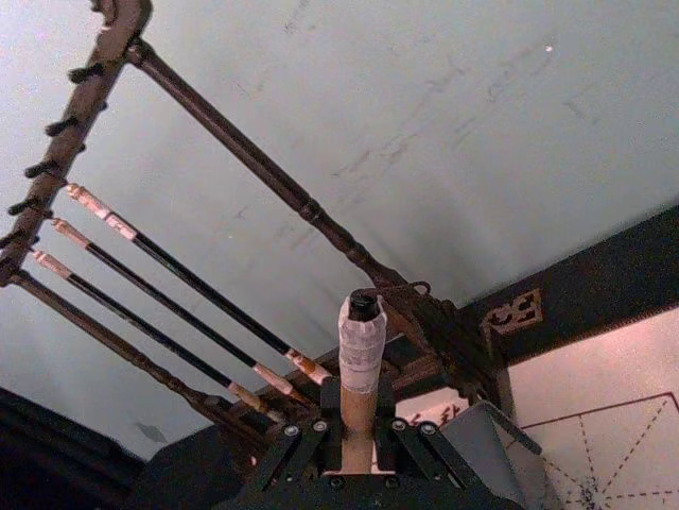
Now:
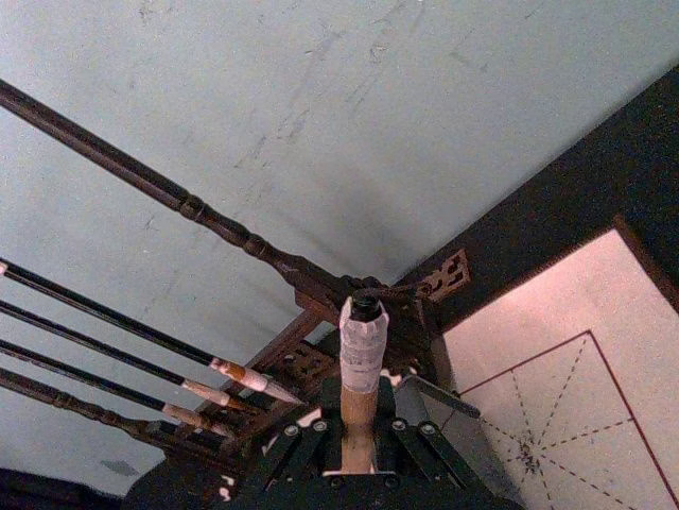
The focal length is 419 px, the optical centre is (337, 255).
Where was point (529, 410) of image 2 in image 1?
[596, 458]
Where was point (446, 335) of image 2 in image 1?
[512, 368]
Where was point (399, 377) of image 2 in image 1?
[467, 400]
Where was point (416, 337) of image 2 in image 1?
[484, 365]
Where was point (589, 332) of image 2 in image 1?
[671, 394]
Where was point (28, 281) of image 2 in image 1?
[148, 248]
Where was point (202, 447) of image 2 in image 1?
[250, 429]
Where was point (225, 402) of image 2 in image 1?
[288, 391]
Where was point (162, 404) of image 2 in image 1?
[229, 381]
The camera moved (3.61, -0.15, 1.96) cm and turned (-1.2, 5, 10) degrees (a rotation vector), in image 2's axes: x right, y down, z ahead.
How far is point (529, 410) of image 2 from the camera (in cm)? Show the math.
Match in image 1: (596, 458)
Lens distortion: small
Without the rotation = (596, 458) rotated by (1.2, -5, -10) degrees = (574, 395)
Disparity in x = 574 - 529 = 45 px
Pixels from centre = 574 - 337 = 237 px
Depth = (focal length × move right - pixels from centre × move ahead) / disparity = (419 × 3.61 - 237 × 1.96) / 45 = (1512.59 - 464.52) / 45 = 1048.07 / 45 = 23.3 cm
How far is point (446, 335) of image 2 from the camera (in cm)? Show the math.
Match in image 1: (512, 368)
Lens distortion: small
Without the rotation = (512, 368) rotated by (1.2, -5, -10) degrees = (485, 327)
Disparity in x = 485 - 446 = 39 px
Pixels from centre = 485 - 337 = 148 px
Depth = (focal length × move right - pixels from centre × move ahead) / disparity = (419 × 3.61 - 148 × 1.96) / 39 = (1512.59 - 290.08) / 39 = 1222.51 / 39 = 31.3 cm
